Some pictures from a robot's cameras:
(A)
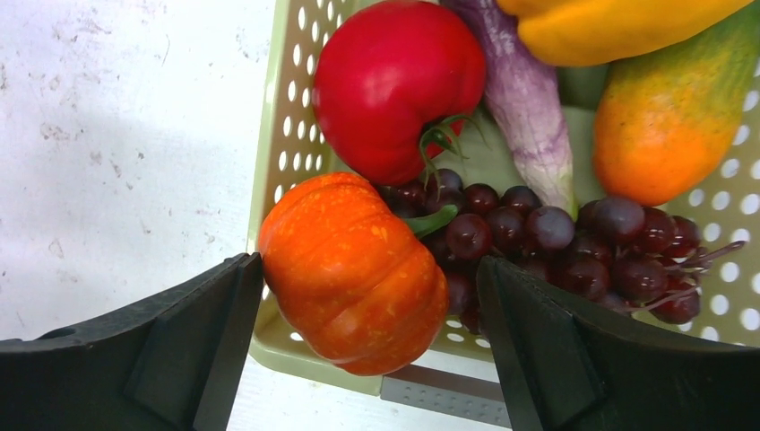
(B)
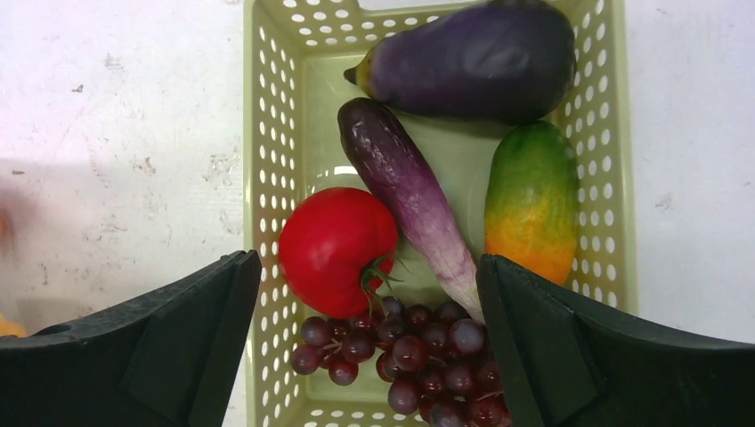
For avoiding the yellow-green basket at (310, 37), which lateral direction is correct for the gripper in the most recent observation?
Right
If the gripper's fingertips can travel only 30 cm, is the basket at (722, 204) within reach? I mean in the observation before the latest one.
Yes
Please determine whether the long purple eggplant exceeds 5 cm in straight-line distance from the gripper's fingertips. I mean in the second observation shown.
Yes
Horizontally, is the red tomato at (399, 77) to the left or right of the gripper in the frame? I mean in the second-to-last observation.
Right
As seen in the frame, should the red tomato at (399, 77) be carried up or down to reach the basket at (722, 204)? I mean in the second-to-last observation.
Down
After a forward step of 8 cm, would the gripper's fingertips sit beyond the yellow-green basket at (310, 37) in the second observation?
No
